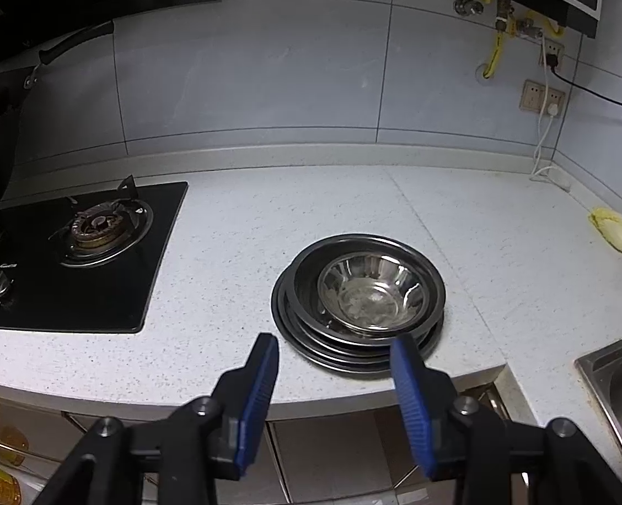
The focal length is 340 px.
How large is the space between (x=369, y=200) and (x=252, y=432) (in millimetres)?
579

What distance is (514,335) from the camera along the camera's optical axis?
1.200 feet

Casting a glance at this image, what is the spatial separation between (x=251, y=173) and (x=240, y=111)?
0.447 ft

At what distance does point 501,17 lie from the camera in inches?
20.05

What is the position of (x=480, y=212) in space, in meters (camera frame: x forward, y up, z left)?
(0.608, 0.081, -0.335)

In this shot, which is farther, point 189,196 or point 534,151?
point 534,151

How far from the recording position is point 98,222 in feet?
1.648

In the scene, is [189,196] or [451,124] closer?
[189,196]

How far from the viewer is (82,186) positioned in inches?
26.34

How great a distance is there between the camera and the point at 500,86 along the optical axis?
0.662 m

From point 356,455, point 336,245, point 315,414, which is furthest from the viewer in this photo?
point 356,455

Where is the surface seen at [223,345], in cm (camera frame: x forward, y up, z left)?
(35.8, -10.2, 9.8)

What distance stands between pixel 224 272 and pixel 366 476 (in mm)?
557

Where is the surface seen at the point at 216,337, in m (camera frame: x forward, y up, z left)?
(0.366, -0.096, 0.108)

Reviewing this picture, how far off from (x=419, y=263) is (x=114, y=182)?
0.675 m

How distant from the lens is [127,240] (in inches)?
19.15

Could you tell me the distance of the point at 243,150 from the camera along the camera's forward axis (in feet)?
2.302

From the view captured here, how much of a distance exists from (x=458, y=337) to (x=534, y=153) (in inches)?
28.84

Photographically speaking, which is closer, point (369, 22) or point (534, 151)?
point (369, 22)

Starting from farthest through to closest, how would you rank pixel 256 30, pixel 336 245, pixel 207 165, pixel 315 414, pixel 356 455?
pixel 207 165, pixel 256 30, pixel 356 455, pixel 336 245, pixel 315 414

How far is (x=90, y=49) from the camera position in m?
0.505

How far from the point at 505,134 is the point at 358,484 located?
98.2 cm

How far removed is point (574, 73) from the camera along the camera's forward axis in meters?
0.625
